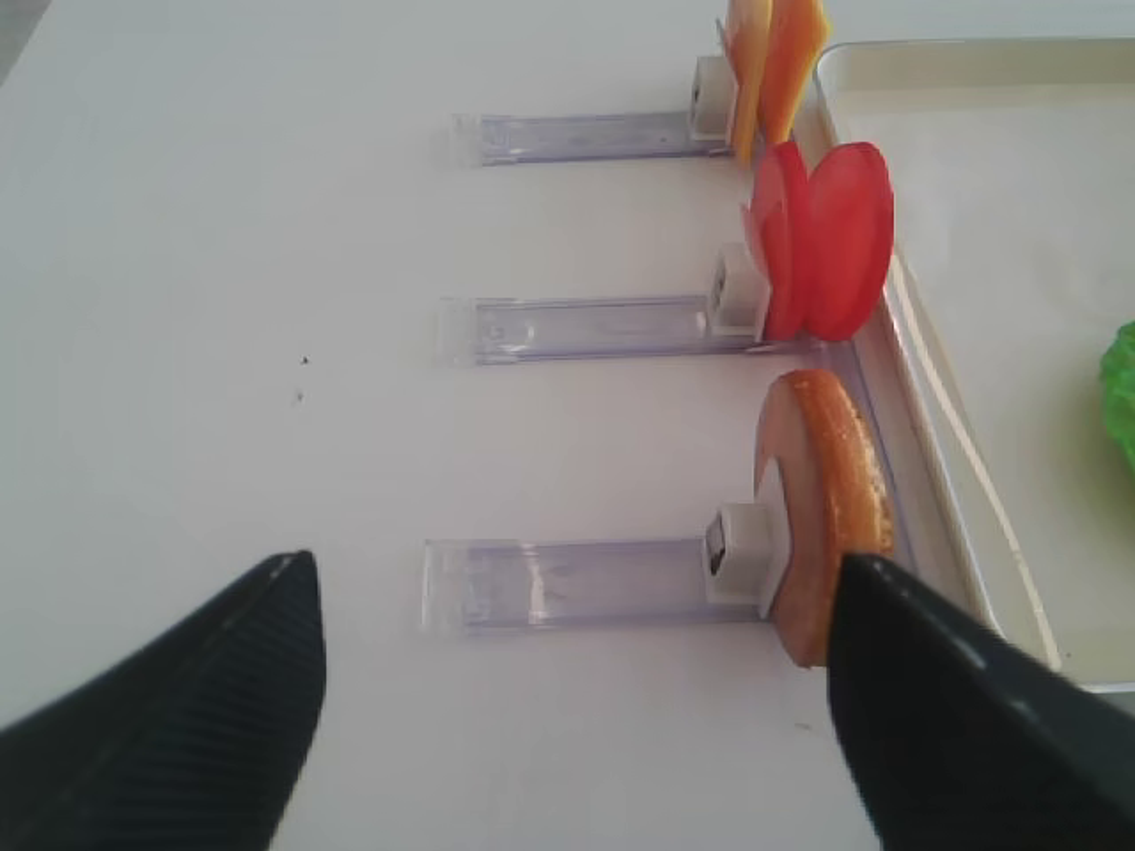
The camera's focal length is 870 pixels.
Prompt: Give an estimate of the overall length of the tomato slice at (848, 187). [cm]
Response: roughly 7.8cm

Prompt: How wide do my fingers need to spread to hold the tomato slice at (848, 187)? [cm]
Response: roughly 2.8cm

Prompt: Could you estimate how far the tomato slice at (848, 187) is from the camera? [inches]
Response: roughly 13.7in

